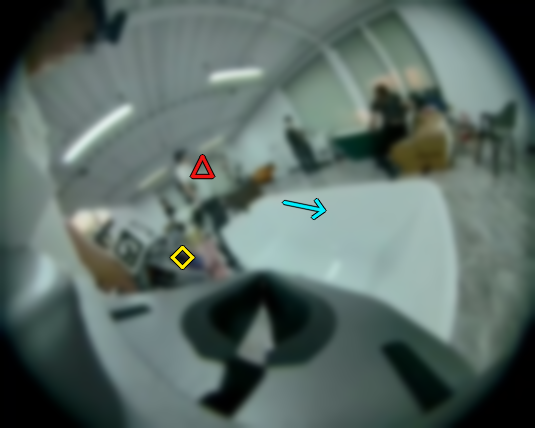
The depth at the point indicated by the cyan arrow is 85.6 cm.
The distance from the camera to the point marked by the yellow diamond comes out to 23.2 cm.
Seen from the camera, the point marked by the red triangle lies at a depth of 471.1 cm.
